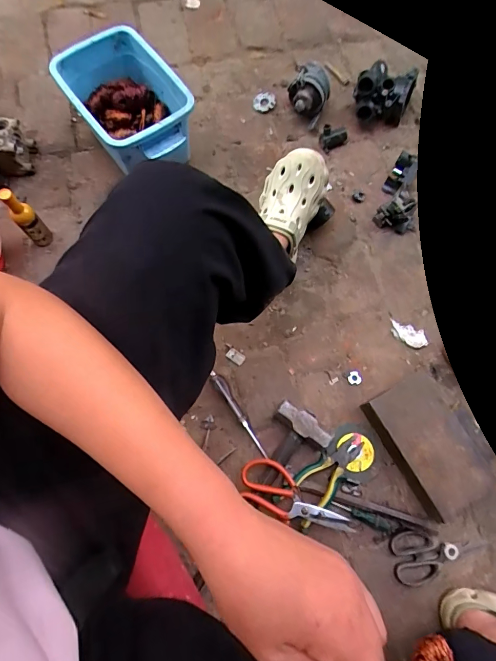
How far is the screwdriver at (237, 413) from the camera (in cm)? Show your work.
Edge pixels: (210, 373), (268, 458)
Real span across the line of sight ≈ 19.5 cm
Span in pixels = √((268 - 210)² + (458 - 373)²) = 103 px
Focal length ≈ 380 px
Depth = focal length · real span / span in pixels = 380 · 19.5 / 103 = 71.9 cm
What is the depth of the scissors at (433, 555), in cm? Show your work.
Edge pixels: (408, 587), (482, 541)
Real span across the line of sight ≈ 15.1 cm
Span in pixels = √((482 - 408)² + (587 - 541)²) = 87 px
Depth = focal length · real span / span in pixels = 380 · 15.1 / 87 = 66.0 cm
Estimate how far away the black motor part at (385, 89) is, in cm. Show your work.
Edge pixels: (382, 60), (367, 121)
Real span across the line of sight ≈ 13.9 cm
Span in pixels = √((382 - 367)² + (121 - 60)²) = 63 px
Depth = focal length · real span / span in pixels = 380 · 13.9 / 63 = 83.8 cm
